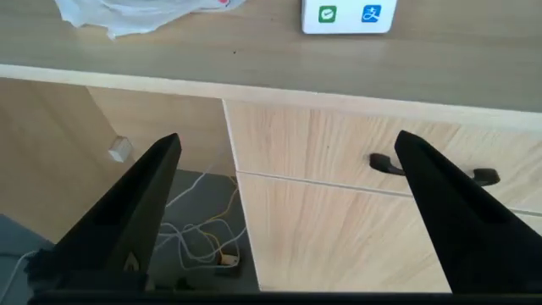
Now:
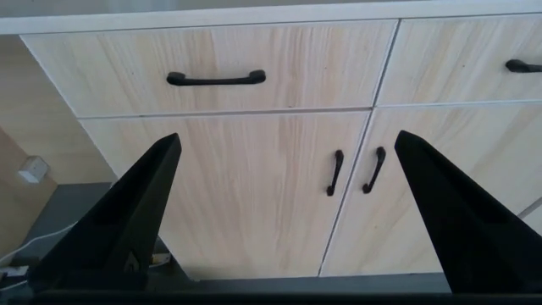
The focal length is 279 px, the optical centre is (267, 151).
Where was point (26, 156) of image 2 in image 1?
[115, 135]
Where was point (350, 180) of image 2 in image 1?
hidden
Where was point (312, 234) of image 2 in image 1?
[412, 288]
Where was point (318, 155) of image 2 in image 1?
hidden
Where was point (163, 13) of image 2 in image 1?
[416, 102]
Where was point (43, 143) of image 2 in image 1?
[133, 127]
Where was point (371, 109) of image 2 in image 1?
out of view
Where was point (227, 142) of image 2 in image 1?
[385, 214]
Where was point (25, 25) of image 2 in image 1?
[238, 93]
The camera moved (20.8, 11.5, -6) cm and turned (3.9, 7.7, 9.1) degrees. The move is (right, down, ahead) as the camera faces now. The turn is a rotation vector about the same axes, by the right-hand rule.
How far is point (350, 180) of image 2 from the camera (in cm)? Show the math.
In image 1: hidden, so can't triangulate
Depth by eye: about 60.3 cm
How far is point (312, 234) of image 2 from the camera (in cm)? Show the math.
In image 1: (412, 288)
Lens distortion: small
Corrected for the turn = (412, 288) rotated by (-3.9, -7.7, -9.1) degrees = (391, 281)
Shift in x = 391 - 312 = 79 px
Pixels from centre = 391 - 267 = 124 px
Depth = (focal length * move right - pixels from centre * move ahead) / shift = (279 * 20.8 - 124 * (-6)) / 79 = (5803.2 - (-744)) / 79 = 6547.2 / 79 = 82.9 cm
